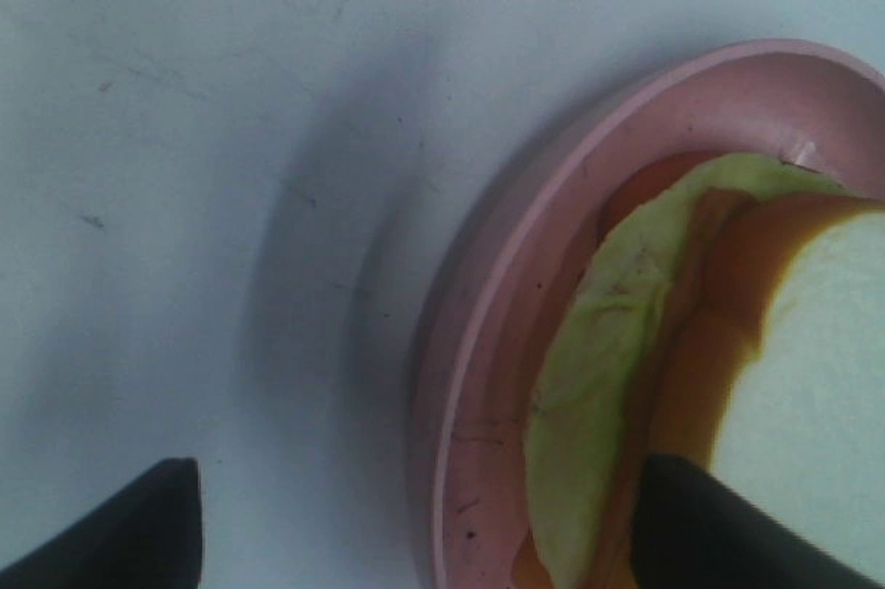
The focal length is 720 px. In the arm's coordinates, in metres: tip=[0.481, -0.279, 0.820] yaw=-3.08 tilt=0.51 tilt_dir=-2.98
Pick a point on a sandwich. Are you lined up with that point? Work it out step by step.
Sandwich: pixel (770, 393)
Spot straight below the gripper: (286, 383)
Gap right in the picture ≈ 0.099 m
Gap up in the picture ≈ -0.001 m
Picture right, in the arm's axes = (cos(yaw), sin(yaw)) = (cos(-3.08), sin(-3.08)) = (-0.998, -0.062)
Picture up, in the arm's axes = (-sin(yaw), cos(yaw)) = (0.062, -0.998)
Move = gap right × picture right + gap up × picture up = 0.099 × (-0.998, -0.062) + (-0.001) × (0.062, -0.998) = (-0.099, -0.005) m
Goal = tip + move = (0.481, -0.279) + (-0.099, -0.005) = (0.382, -0.284) m
Length of the move = √((-0.099)² + (-0.005)²) = 0.099 m
Lined up (within 0.02 m)? 0.099 ≥ 0.02, so no
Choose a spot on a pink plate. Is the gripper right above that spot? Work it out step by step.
Pink plate: pixel (463, 437)
Spot straight below the gripper: (286, 383)
Gap right in the picture ≈ 0.046 m
Gap up in the picture ≈ -0.022 m
Picture right, in the arm's axes = (cos(yaw), sin(yaw)) = (cos(-3.08), sin(-3.08)) = (-0.998, -0.062)
Picture up, in the arm's axes = (-sin(yaw), cos(yaw)) = (0.062, -0.998)
Move = gap right × picture right + gap up × picture up = 0.046 × (-0.998, -0.062) + (-0.022) × (0.062, -0.998) = (-0.047, 0.019) m
Goal = tip + move = (0.481, -0.279) + (-0.047, 0.019) = (0.434, -0.260) m
Length of the move = √((-0.047)² + 0.019²) = 0.051 m
Lined up (within 0.02 m)? 0.051 ≥ 0.02, so no
